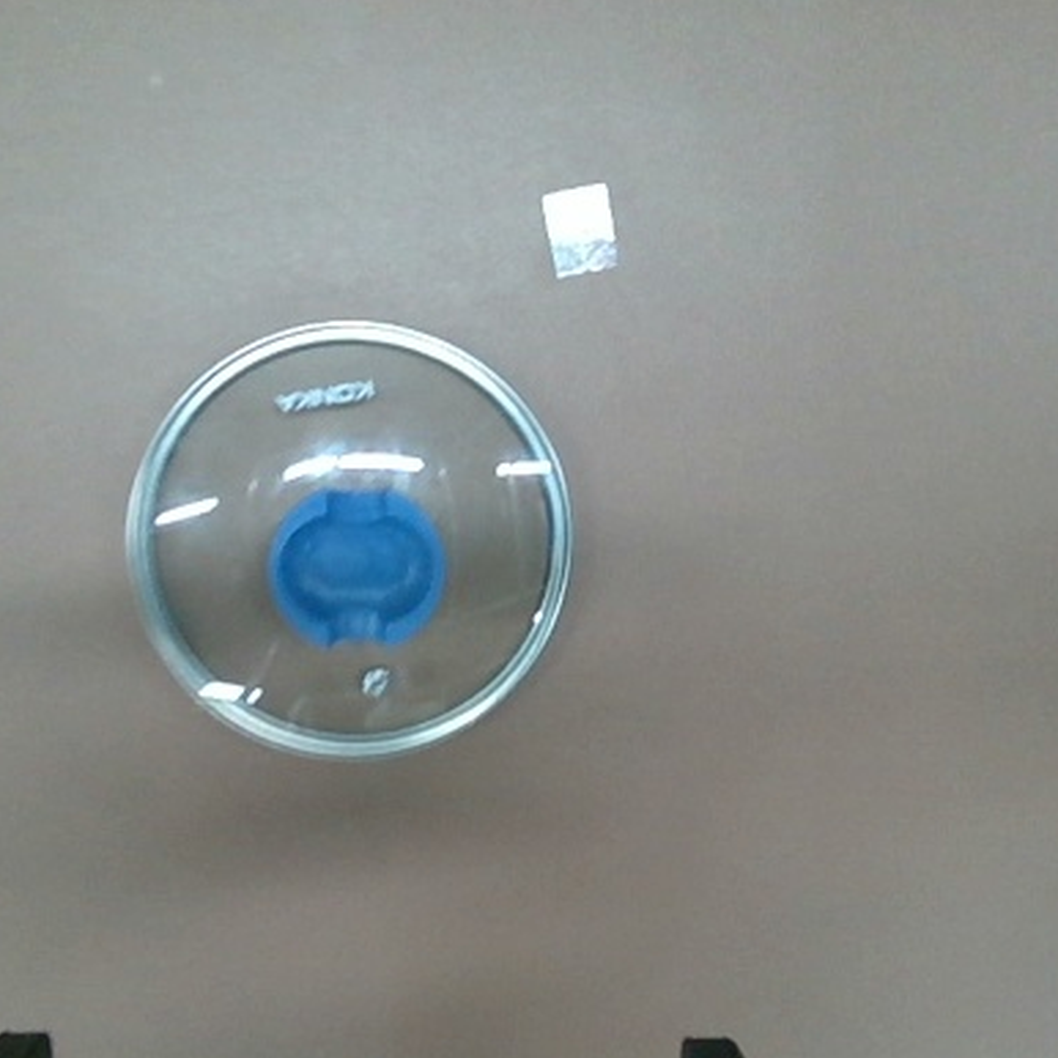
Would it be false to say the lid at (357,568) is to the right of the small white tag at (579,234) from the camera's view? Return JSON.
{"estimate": "yes"}
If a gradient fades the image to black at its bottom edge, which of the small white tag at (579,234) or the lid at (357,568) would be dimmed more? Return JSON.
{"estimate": "the lid"}
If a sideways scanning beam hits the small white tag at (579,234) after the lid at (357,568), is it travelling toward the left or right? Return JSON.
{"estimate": "right"}
